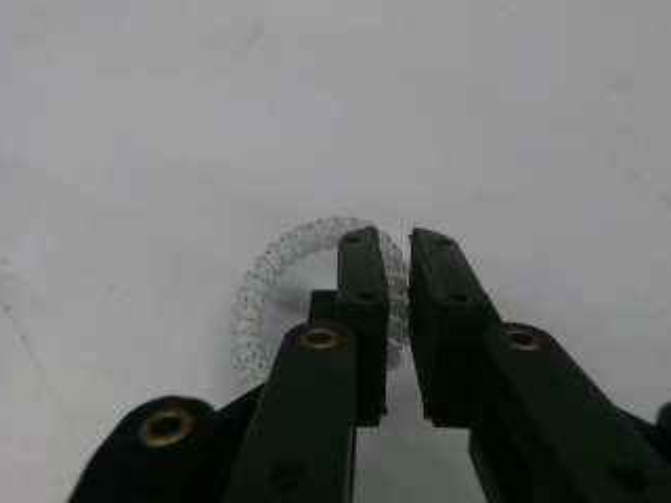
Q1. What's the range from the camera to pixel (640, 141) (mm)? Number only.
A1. 177

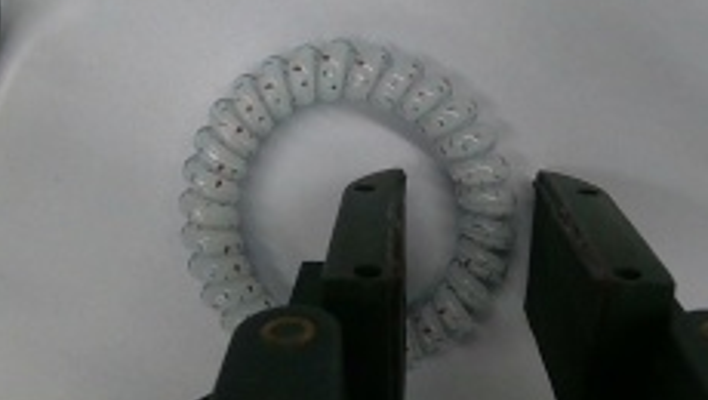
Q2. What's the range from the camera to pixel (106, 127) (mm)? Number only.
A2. 110

